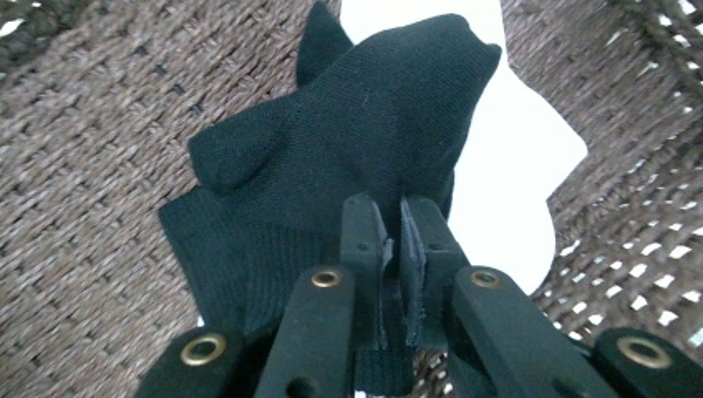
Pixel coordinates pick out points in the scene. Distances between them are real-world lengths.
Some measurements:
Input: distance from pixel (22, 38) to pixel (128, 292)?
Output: 5.1 inches
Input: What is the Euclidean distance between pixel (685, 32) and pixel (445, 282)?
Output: 7.0 inches
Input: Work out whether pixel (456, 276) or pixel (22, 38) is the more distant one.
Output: Pixel (22, 38)
